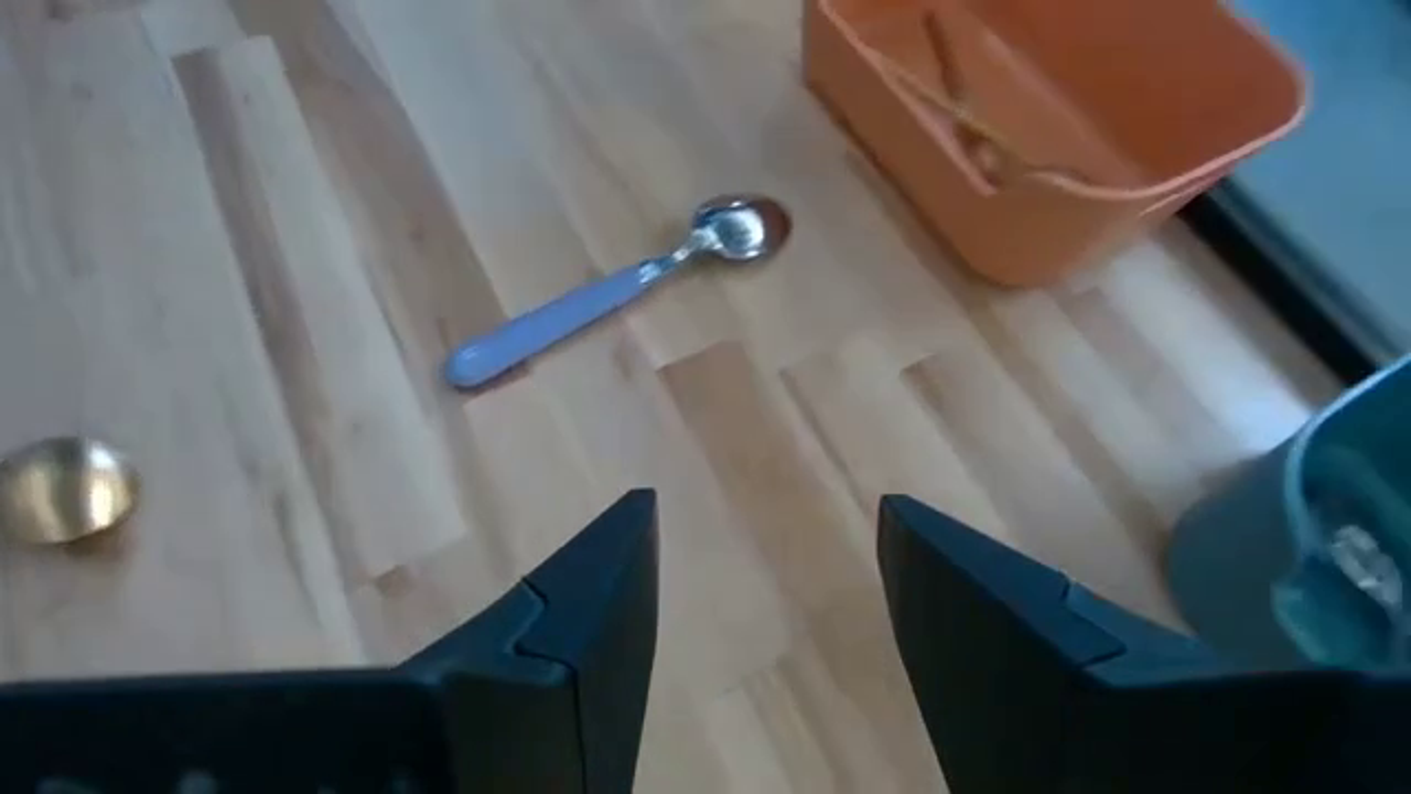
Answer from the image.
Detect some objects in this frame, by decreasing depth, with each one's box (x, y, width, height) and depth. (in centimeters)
orange plastic container: [805, 0, 500, 287]; 36.3 cm
blue handled spoon: [443, 196, 348, 192]; 31.5 cm
small metal bowl: [0, 437, 139, 108]; 23.8 cm
teal plastic container: [1166, 357, 245, 309]; 20.0 cm

